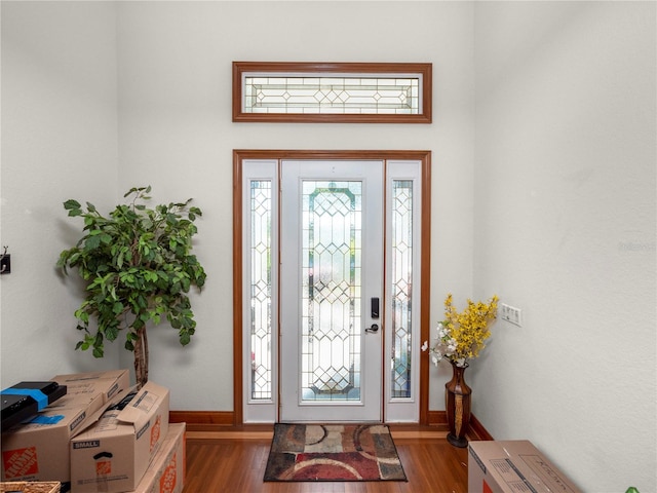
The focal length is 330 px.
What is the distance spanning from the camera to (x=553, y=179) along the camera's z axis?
1.76 metres

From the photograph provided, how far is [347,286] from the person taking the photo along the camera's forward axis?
107 inches

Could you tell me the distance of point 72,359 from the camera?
2.24 metres

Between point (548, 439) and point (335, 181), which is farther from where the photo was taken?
point (335, 181)

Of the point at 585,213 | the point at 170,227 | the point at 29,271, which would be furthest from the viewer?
the point at 170,227

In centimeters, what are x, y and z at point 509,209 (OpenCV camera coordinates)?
(119, -25, 218)

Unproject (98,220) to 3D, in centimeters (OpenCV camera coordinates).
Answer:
(-144, -16, 208)

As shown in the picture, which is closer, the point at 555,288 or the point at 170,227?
the point at 555,288

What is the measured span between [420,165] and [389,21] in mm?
1173

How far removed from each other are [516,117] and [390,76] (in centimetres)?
107

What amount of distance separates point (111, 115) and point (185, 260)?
1329mm

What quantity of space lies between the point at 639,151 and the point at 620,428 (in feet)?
3.62

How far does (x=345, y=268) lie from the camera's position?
8.90 ft

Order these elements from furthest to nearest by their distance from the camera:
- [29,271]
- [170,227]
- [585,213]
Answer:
1. [170,227]
2. [29,271]
3. [585,213]

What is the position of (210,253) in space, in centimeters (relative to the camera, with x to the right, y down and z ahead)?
(-95, 5, 268)

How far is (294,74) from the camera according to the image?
2693 millimetres

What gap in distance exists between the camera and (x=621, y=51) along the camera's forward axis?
135cm

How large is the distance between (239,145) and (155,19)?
1186 mm

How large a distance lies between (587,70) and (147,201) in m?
2.93

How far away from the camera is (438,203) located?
270cm

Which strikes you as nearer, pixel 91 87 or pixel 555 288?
pixel 555 288

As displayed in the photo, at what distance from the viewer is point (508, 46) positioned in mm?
2195

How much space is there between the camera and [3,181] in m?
1.75
